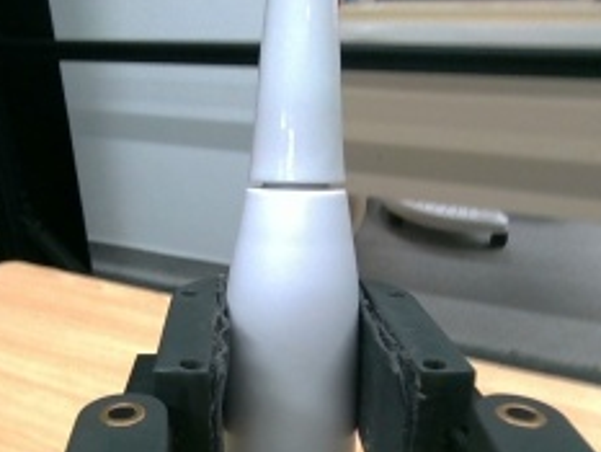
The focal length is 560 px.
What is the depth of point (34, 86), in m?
1.25
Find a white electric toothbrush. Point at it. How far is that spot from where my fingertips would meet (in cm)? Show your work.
Where the fingertips would meet: pixel (283, 321), depth ~ 11.2 cm
White electric toothbrush: pixel (295, 267), depth ~ 9.1 cm
Forward = object depth - fingertip depth = 9.1 - 11.2 = -2.1 cm
Right of the fingertips ~ 0.0 cm
Down from the fingertips ~ -1.0 cm
Straight-line distance = sqrt(forward**2 + right**2 + down**2) = sqrt((-2.1)**2 + 0.0**2 + (-1.0)**2) = 2.3 cm
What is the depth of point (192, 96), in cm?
141.1
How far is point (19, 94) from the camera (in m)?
1.28
